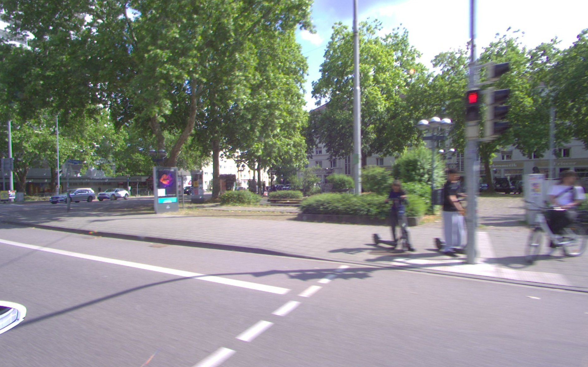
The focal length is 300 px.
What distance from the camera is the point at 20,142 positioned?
37.6 m

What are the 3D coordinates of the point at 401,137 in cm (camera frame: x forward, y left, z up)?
(4198, -1484, 610)

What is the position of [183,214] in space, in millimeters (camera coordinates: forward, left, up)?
(15429, 5602, -1508)

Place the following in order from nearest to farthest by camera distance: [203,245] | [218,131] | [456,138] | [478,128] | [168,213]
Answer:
[478,128], [203,245], [168,213], [218,131], [456,138]

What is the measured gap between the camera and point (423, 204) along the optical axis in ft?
36.4

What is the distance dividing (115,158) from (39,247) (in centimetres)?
5847

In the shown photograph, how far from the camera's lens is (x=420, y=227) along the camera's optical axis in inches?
389

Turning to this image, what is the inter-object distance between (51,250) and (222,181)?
27.8 m

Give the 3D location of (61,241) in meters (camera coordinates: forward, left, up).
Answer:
(9.59, 7.35, -1.75)

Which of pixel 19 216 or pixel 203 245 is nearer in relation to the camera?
pixel 203 245

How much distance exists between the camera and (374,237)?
763 centimetres

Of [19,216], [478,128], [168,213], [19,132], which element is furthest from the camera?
[19,132]

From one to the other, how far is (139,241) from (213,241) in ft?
9.19

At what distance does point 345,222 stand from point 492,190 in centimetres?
3476

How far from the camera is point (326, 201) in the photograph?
11881 mm

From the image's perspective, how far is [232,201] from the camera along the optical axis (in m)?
20.9

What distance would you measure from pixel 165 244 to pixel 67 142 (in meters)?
44.5

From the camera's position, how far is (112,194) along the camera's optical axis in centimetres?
3806

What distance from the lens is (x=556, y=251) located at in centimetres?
615

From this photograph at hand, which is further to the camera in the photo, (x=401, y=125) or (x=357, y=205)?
(x=401, y=125)

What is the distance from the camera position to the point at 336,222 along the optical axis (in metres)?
11.4

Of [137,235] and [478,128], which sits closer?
[478,128]

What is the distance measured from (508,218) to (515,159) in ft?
165
